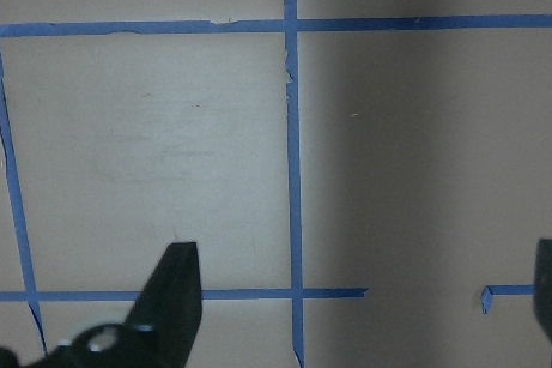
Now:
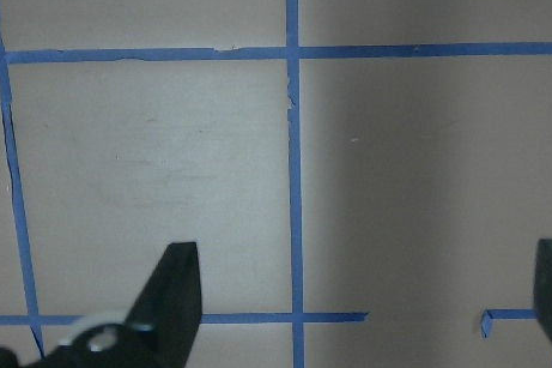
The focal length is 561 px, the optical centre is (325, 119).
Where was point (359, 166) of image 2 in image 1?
[359, 141]
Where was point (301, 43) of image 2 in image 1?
[299, 16]
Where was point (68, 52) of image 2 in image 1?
[61, 25]
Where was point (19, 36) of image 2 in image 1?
[10, 9]
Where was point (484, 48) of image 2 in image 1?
[487, 20]
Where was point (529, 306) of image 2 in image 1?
[530, 283]
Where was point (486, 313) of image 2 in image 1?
[487, 289]
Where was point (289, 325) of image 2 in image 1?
[288, 301]
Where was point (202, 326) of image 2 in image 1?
[202, 306]
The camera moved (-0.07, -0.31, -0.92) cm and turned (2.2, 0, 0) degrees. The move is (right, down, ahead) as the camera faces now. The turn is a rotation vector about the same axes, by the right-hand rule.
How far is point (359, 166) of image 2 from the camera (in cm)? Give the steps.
In image 1: (359, 141)
Lens distortion: small
With the camera's turn undone = (359, 141) rotated by (-2.2, 0, 0) degrees = (359, 163)
Parallax in y = 163 - 166 = -3 px, too small to triangulate
Depth ≈ 47.6 cm
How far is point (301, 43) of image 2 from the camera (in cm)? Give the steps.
In image 1: (299, 16)
Lens distortion: small
With the camera's turn undone = (299, 16) rotated by (-2.2, 0, 0) degrees = (299, 38)
Parallax in y = 38 - 43 = -5 px, too small to triangulate
Depth ≈ 45.5 cm
